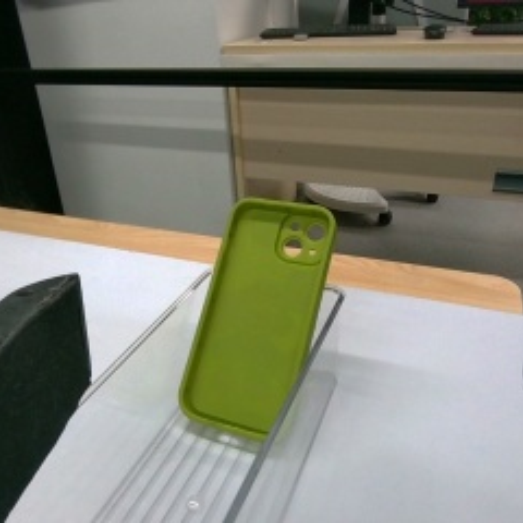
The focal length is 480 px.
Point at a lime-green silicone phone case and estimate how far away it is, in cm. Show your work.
Location: (258, 317)
Opposite edges: (226, 433), (292, 203)
Apparent size = sqrt((292 - 226)**2 + (433 - 203)**2) = 239 px
Actual size ~ 15.3 cm
Depth = focal length * actual size / apparent size = 480 * 15.3 / 239 = 30.7 cm
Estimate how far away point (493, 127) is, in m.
1.258
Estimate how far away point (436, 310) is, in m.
0.399
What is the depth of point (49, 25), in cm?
157.4
